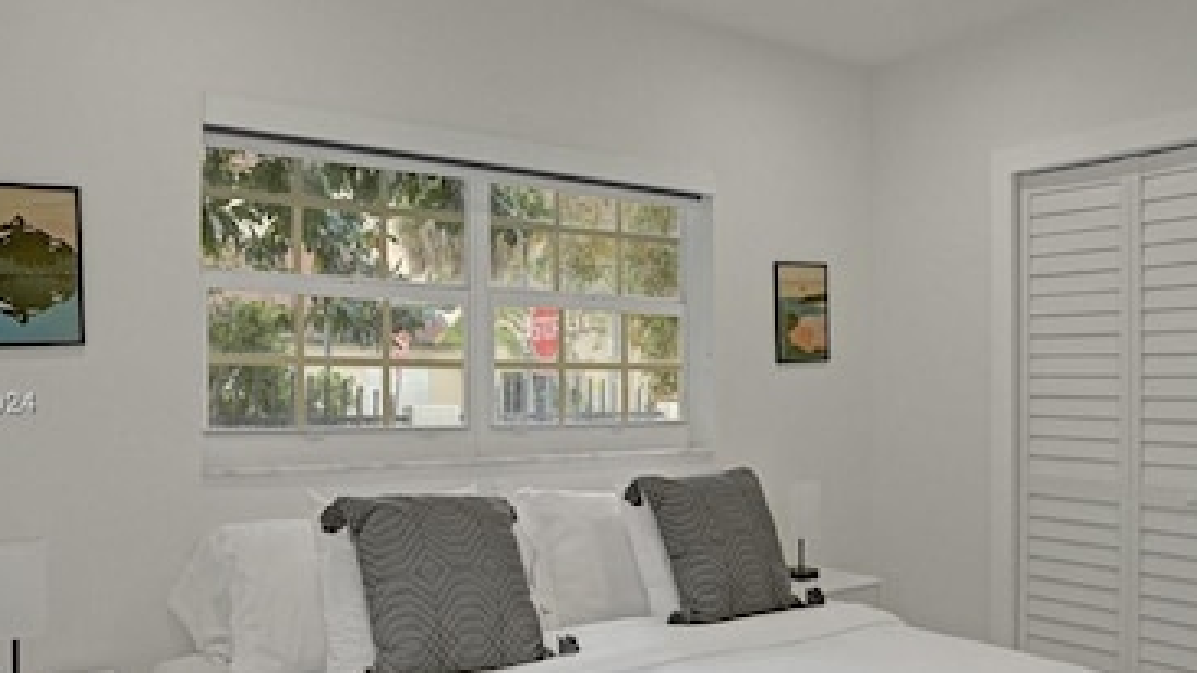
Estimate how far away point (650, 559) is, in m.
3.133
